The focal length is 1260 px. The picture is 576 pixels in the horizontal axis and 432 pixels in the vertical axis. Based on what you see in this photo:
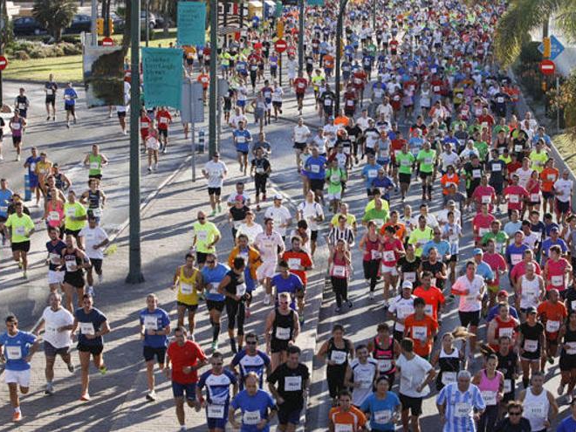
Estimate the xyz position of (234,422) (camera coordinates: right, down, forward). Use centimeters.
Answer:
(-57, 218, 1335)

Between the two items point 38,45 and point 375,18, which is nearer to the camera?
point 38,45

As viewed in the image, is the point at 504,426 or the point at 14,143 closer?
the point at 504,426

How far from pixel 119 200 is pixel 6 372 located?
13.9 meters

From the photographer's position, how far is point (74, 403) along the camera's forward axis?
1551cm

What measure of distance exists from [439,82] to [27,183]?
59.9 ft

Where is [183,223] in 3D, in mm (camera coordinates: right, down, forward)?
(-2160, 163, 26249)

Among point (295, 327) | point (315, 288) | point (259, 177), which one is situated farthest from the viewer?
point (259, 177)

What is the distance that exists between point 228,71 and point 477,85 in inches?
511

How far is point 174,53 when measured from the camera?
25.9 m

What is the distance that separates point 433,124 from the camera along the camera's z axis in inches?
1199

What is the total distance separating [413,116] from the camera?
41910 mm

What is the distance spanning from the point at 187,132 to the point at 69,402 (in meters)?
23.6

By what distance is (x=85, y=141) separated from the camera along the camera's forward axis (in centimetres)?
3760

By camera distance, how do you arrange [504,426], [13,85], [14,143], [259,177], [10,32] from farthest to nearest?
[10,32]
[13,85]
[14,143]
[259,177]
[504,426]

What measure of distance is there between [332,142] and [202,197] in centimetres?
389

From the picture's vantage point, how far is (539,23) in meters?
38.0

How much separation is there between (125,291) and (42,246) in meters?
3.80

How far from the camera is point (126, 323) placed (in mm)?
18956

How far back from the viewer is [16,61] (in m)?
60.5

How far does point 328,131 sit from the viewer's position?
31266 mm

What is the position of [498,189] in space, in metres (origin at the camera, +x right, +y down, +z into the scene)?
(4.45, -0.55, 26.57)

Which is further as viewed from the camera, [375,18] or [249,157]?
[375,18]
